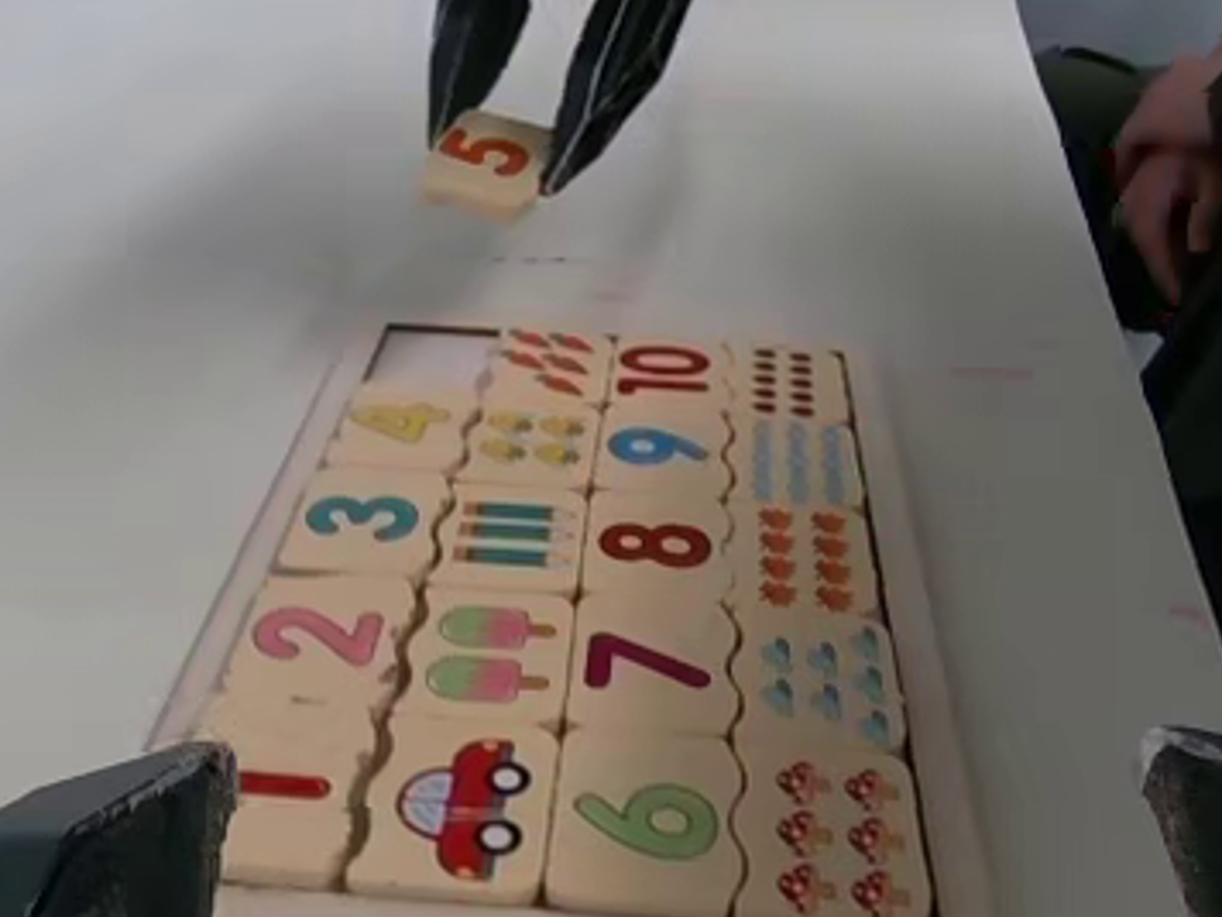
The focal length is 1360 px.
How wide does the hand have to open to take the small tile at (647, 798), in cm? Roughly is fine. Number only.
3
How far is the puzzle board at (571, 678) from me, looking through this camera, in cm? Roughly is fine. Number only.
23
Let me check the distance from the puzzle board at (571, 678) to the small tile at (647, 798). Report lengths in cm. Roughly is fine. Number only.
3
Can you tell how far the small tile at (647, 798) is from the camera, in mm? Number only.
210
